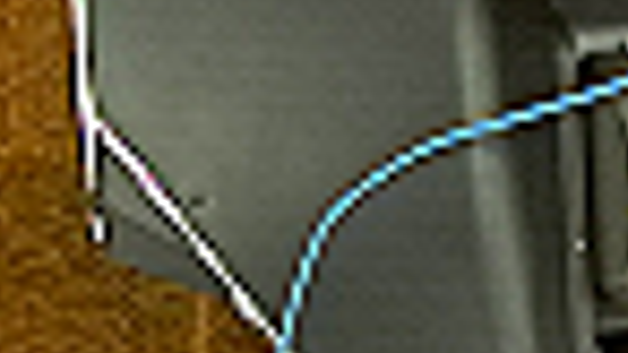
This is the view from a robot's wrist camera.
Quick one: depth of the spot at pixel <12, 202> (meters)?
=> I'd say 0.674 meters.
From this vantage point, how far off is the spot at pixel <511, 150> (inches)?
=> Maybe 15.4 inches.
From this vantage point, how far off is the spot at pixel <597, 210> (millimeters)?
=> It's about 345 millimeters away.
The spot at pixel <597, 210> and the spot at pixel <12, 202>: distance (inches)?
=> Around 19.6 inches.
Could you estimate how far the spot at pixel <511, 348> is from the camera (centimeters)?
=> That's 40.3 centimeters.
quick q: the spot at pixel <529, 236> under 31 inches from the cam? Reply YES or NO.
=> YES
